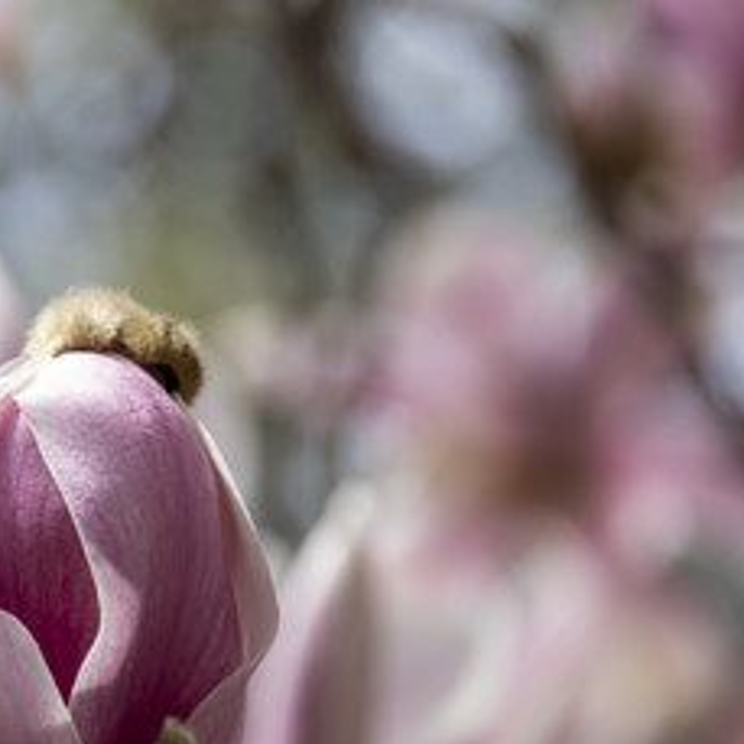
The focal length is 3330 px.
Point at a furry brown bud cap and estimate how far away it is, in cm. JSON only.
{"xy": [121, 336], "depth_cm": 39.0}
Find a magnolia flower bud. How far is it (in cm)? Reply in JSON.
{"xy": [50, 638], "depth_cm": 39.1}
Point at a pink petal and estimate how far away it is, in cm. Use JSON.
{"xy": [141, 560], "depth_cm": 37.9}
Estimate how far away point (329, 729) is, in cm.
57.4
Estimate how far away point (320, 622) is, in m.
0.567
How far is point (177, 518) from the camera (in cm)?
38.1
